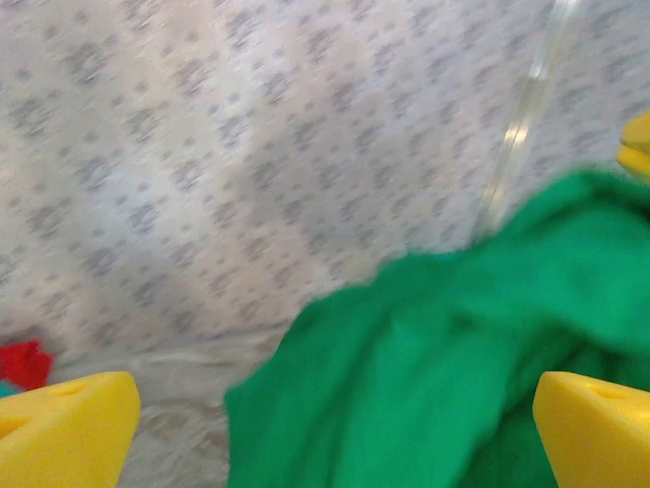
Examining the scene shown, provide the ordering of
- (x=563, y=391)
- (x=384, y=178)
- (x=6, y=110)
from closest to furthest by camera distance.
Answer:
(x=563, y=391)
(x=6, y=110)
(x=384, y=178)

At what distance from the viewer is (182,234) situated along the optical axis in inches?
23.61

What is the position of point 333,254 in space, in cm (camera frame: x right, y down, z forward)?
(0.7, 1.9, 77.1)

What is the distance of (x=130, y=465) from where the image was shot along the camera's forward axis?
470 mm

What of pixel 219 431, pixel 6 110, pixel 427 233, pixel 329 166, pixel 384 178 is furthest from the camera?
pixel 427 233

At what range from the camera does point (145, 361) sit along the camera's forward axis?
0.611 m

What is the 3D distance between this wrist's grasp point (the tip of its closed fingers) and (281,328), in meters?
0.660

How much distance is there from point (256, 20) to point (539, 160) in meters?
0.619

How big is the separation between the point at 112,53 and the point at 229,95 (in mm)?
143

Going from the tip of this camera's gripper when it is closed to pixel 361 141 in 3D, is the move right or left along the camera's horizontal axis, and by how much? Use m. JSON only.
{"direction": "right", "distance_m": 0.052}

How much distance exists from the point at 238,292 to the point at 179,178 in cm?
23.0

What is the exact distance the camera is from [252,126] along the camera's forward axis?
575mm

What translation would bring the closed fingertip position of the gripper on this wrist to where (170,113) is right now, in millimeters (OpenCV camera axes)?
(-209, -205, 421)

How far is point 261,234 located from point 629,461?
0.627 metres

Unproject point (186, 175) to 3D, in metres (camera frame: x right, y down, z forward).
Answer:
(-0.203, -0.098, 0.562)

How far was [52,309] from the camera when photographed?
21.91 inches

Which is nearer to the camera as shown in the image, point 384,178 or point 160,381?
point 160,381

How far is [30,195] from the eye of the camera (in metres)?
0.481

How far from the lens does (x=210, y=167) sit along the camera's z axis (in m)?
0.573

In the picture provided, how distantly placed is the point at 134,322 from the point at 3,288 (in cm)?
17.6

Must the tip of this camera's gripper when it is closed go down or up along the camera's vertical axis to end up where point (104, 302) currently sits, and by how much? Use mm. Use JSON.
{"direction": "down", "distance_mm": 51}

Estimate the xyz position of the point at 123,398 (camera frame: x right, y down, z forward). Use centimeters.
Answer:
(-4.6, 3.4, 8.8)

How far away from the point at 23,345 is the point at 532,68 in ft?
3.245

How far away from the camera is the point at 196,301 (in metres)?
0.666

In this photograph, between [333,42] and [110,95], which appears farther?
[333,42]

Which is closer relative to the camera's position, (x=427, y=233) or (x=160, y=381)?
(x=160, y=381)

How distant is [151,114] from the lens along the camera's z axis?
1.655ft
